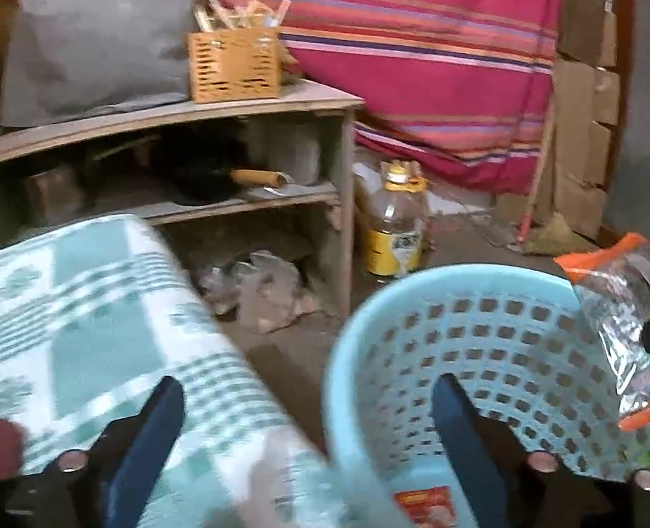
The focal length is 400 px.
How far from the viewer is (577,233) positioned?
56.28 inches

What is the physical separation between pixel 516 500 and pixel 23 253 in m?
0.439

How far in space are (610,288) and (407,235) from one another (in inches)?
35.47

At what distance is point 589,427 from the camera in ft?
0.859

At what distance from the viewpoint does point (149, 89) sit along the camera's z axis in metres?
0.641

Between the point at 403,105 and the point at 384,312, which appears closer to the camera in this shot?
the point at 384,312

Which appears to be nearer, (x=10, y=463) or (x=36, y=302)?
(x=10, y=463)

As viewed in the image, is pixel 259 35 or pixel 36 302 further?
pixel 259 35

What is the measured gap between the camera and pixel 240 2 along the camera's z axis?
80.9 centimetres

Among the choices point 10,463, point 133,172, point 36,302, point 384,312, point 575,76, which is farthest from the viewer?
point 575,76

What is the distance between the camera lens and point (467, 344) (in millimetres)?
310

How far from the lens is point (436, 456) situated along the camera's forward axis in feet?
1.210

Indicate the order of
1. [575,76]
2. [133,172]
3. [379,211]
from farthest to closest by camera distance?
[575,76] > [379,211] > [133,172]

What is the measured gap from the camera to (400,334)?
27.2 cm

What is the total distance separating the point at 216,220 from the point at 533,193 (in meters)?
1.110

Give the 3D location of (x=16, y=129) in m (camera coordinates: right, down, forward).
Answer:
(-0.696, -0.318, 0.676)

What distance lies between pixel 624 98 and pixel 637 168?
267mm

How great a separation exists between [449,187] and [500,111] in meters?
0.341

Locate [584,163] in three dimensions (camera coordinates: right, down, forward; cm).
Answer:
(105.6, -41.4, 134.8)

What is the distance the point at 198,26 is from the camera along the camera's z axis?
24.70 inches

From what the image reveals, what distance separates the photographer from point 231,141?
0.845m

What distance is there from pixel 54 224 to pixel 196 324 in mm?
668

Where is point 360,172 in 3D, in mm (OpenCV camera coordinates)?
(112, -286, 1235)
